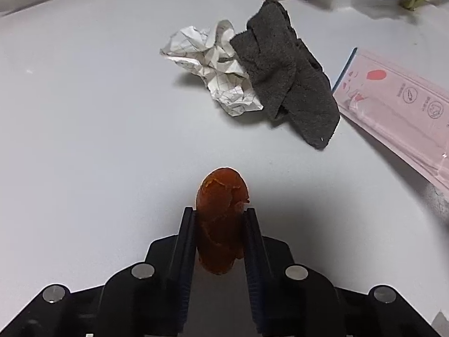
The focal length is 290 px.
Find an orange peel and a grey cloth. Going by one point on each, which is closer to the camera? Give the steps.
Orange peel: pixel (222, 227), depth ≈ 11.5 cm
Grey cloth: pixel (286, 77), depth ≈ 16.5 cm
Compare the depths: 11.5 < 16.5
Closer: orange peel
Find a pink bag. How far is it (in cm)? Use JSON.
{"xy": [424, 110], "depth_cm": 15.0}
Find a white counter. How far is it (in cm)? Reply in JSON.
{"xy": [29, 158], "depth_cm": 16.6}
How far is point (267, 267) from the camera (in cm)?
8.3
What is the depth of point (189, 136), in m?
0.192
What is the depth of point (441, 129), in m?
0.138
